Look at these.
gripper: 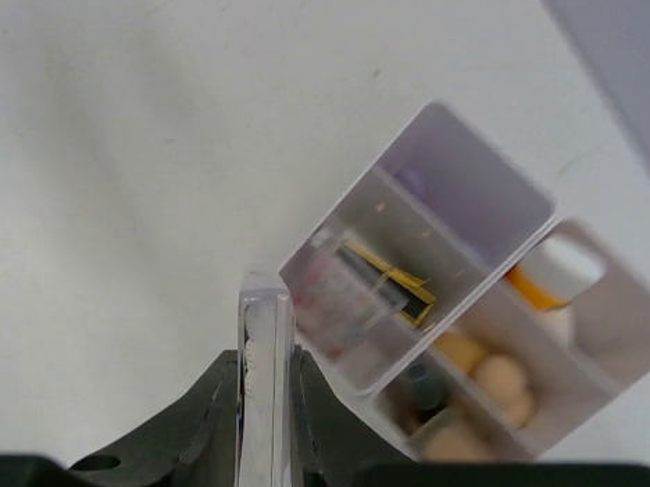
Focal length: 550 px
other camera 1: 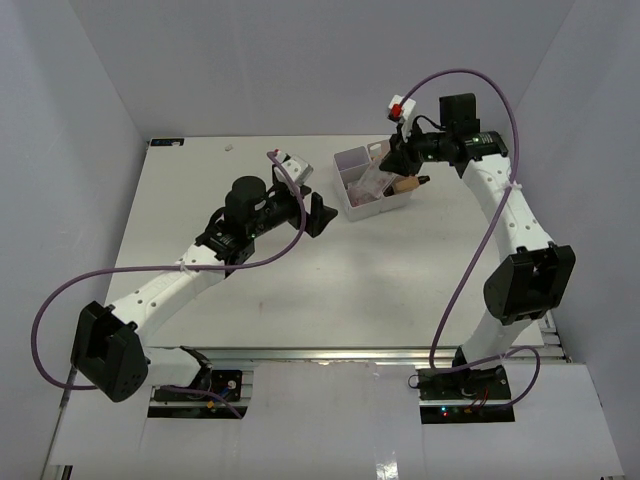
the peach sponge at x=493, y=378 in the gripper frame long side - 0.05 m
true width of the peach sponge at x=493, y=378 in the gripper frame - 0.03 m
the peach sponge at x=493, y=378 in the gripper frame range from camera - 0.35 m
